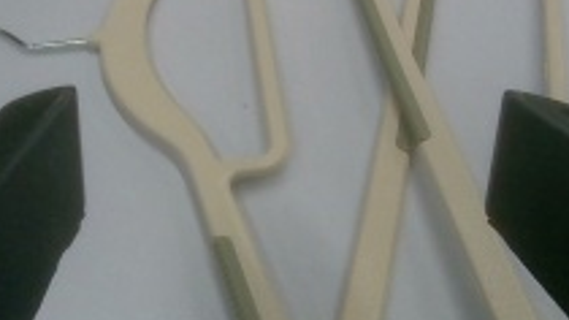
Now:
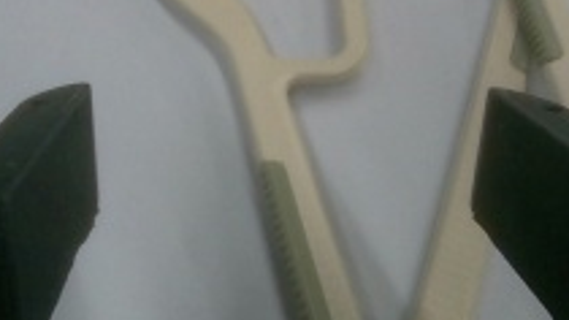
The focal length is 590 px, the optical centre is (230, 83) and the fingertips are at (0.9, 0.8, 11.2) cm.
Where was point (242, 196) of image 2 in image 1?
[201, 265]
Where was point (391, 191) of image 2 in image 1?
[313, 251]
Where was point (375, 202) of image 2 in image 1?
[301, 260]
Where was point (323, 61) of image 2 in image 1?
[256, 158]
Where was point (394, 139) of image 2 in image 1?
[313, 213]
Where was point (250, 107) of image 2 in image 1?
[203, 197]
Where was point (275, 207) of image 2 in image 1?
[226, 268]
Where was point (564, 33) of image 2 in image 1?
[431, 123]
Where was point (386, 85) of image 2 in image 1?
[305, 176]
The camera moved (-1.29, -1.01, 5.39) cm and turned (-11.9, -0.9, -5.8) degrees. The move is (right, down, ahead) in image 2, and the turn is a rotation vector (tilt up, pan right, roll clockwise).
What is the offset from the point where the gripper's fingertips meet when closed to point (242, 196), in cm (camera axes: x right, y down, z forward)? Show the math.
In image 1: (201, 265)
Lens distortion: small
With the camera's turn undone = (201, 265) rotated by (11.9, 0.9, 5.8) degrees = (200, 134)
Disparity in y = 134 - 196 = -62 px
Pixels from centre = 134 - 83 = 51 px
Depth = (focal length * move down - pixels from centre * move ahead) / disparity = (590 * (-1.01) - 51 * 5.39) / (-62) = (-595.9 - 274.89) / (-62) = -870.79 / (-62) = 14.0 cm
Right of the camera = (x - centre x) * depth / focal length = (242 - 230) * 14.0 / 590 = 0.3 cm
Down from the camera = (y - centre y) * depth / focal length = (196 - 83) * 14.0 / 590 = 2.7 cm
From the fingertips = (right, down, depth) - fingertips = (0.3, 2.7, 14.0) - (0.9, 0.8, 11.2) = (-0.6, 1.9, 2.8) cm
Between the fingers? no
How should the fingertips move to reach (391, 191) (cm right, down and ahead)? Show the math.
In image 1: (313, 251)
Lens distortion: small
With the camera's turn undone = (313, 251) rotated by (11.9, 0.9, 5.8) degrees = (308, 132)
Disparity in x = 308 - 391 = -83 px
Pixels from centre = 308 - 230 = 78 px
Depth = (focal length * move right - pixels from centre * move ahead) / disparity = (590 * (-1.29) - 78 * 5.39) / (-83) = (-761.1 - 420.42) / (-83) = -1181.52 / (-83) = 14.2 cm
Right of the camera = (x - centre x) * depth / focal length = (391 - 230) * 14.2 / 590 = 3.9 cm
Down from the camera = (y - centre y) * depth / focal length = (191 - 83) * 14.2 / 590 = 2.6 cm
From the fingertips = (right, down, depth) - fingertips = (3.9, 2.6, 14.2) - (0.9, 0.8, 11.2) = (3.0, 1.8, 3.0) cm
Between the fingers? no
